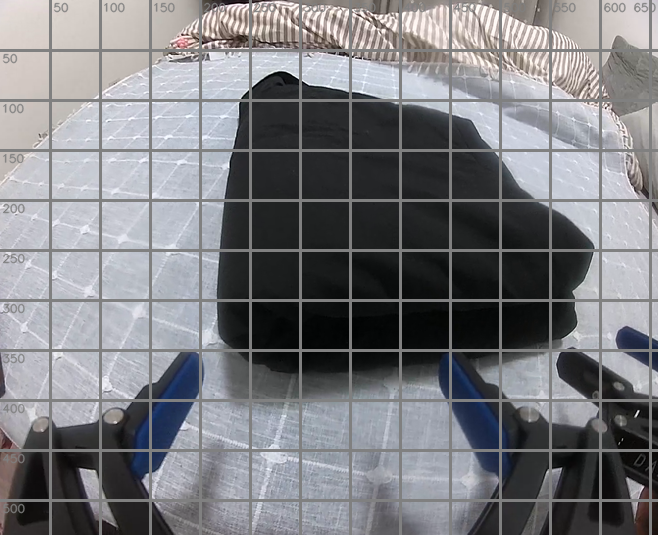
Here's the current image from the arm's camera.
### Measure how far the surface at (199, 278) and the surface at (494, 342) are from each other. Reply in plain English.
The 3D distance between the surface at (199, 278) and the surface at (494, 342) comes to 250 mm.

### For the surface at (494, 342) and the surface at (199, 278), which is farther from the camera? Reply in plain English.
Of the two, the surface at (494, 342) and the surface at (199, 278), the farther is the surface at (199, 278).

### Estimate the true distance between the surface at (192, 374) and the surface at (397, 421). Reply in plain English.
The distance of the surface at (192, 374) from the surface at (397, 421) is about 145 mm.

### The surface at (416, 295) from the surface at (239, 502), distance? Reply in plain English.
The straight-line distance between the surface at (416, 295) and the surface at (239, 502) is 169 mm.

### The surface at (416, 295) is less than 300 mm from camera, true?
Yes.

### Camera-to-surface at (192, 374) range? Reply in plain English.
In camera coordinates, the surface at (192, 374) has a depth of 100 mm.

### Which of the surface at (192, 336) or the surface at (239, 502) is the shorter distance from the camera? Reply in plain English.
Of the surface at (192, 336) and the surface at (239, 502), nearest the camera position is the surface at (239, 502).

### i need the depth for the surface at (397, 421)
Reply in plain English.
The surface at (397, 421) lies at roughly 181 mm from the camera.

